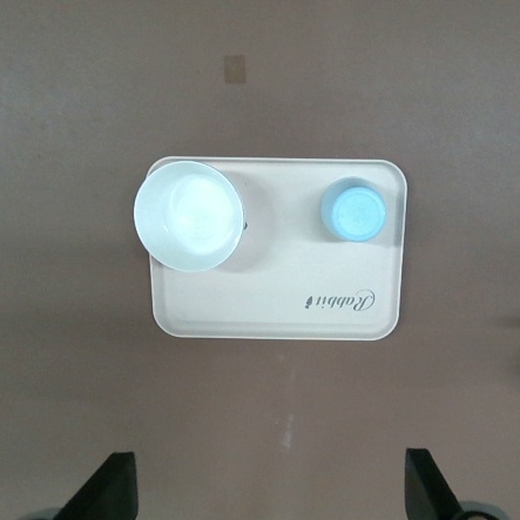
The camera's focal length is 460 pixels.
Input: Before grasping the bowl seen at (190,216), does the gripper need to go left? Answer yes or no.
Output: Yes
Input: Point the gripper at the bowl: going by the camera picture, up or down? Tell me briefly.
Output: Up, as the camera sees it.
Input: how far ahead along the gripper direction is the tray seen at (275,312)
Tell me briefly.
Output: 412 mm along the approach axis.
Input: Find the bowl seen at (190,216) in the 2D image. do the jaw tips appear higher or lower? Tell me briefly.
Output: The jaw tips are lower in the 2D image.
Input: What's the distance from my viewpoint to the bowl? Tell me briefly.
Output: Depth: 534 mm.
